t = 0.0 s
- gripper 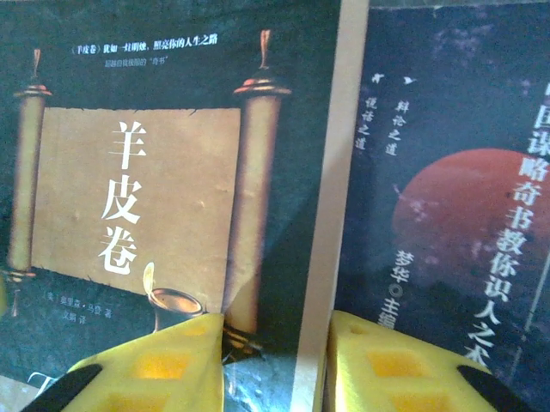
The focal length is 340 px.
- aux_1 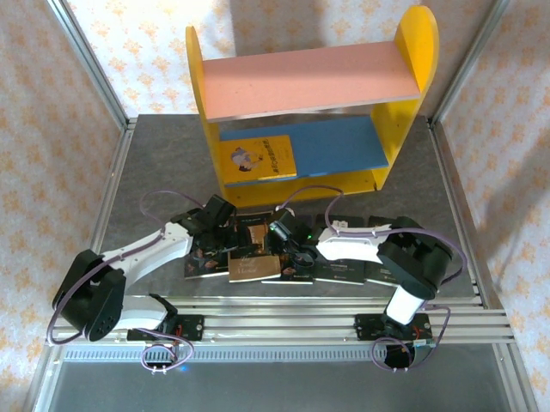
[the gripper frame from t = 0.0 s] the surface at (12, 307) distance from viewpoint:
0.127 metres
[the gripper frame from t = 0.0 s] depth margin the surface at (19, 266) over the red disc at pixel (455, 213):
0.043 metres
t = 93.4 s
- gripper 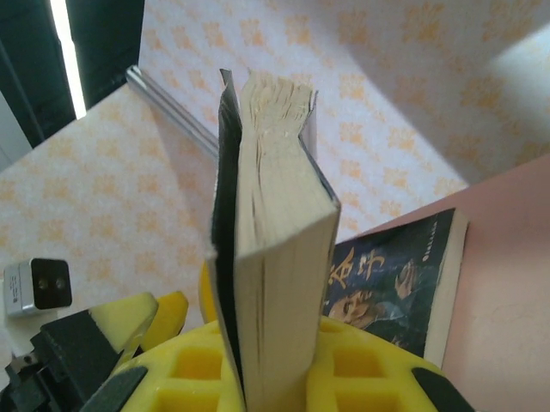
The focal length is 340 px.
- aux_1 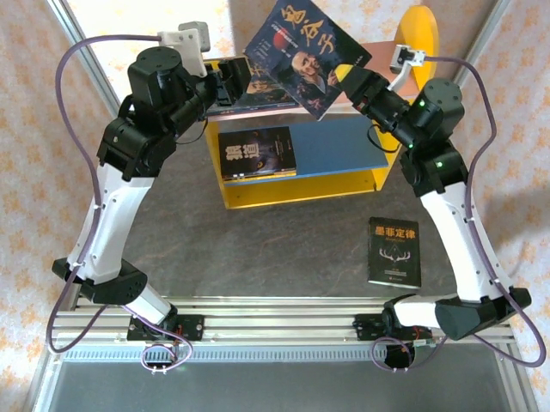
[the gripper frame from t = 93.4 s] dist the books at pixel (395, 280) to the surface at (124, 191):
0.689 metres
